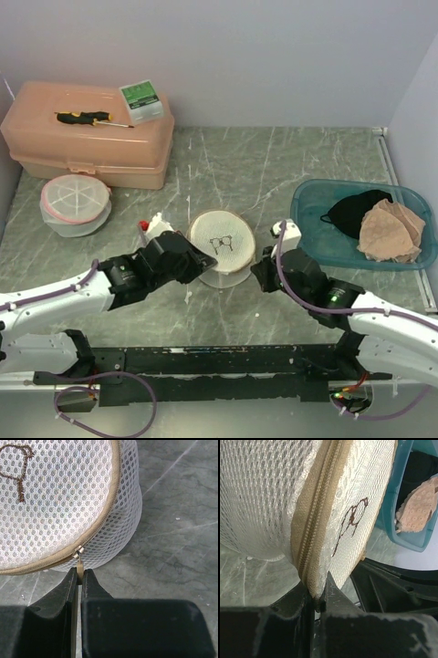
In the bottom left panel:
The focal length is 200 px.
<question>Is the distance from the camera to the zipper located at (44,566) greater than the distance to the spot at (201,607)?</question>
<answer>no</answer>
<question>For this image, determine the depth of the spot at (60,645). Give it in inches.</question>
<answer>Its depth is about 2.2 in.</answer>
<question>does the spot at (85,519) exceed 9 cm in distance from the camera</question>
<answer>yes</answer>
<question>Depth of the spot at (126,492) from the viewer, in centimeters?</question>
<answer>The camera is 14.5 cm from the spot at (126,492).</answer>
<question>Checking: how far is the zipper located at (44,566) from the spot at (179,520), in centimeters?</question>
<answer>Somewhere around 16.4 cm.</answer>
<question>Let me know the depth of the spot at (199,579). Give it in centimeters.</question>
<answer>Estimated at 21.7 cm.</answer>
